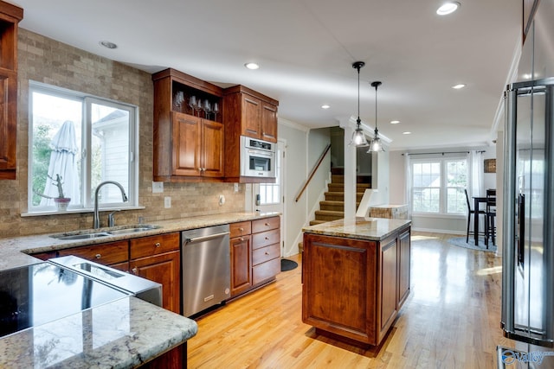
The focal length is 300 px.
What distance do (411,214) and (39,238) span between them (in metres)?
8.30

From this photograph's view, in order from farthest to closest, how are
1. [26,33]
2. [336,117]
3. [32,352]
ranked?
[336,117]
[26,33]
[32,352]

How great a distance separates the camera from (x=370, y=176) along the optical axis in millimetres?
7668

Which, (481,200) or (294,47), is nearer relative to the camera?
(294,47)

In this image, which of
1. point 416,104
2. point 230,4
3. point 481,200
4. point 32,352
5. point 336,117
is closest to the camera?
point 32,352

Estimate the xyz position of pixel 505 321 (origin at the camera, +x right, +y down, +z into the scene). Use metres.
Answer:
(0.79, 0.47, 1.02)

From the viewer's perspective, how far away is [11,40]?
191 cm

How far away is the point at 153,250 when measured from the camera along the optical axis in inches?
96.0

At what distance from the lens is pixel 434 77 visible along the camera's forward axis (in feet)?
10.1

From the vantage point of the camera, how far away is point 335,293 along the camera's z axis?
239 cm

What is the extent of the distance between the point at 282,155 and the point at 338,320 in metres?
3.23

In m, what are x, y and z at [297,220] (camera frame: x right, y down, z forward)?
(0.39, 0.69, 5.65)

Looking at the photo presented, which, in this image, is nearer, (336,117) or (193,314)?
(193,314)

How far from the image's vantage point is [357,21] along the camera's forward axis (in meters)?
2.04

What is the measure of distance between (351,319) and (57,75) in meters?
3.06

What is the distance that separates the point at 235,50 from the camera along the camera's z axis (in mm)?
2516

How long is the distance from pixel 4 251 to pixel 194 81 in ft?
7.23

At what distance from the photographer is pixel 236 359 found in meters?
2.16

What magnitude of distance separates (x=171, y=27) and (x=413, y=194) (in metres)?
7.86

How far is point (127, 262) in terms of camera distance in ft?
7.41

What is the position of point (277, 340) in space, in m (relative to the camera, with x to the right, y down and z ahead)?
(0.00, 1.29, 2.45)

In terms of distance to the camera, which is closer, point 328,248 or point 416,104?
point 328,248

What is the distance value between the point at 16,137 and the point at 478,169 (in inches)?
342
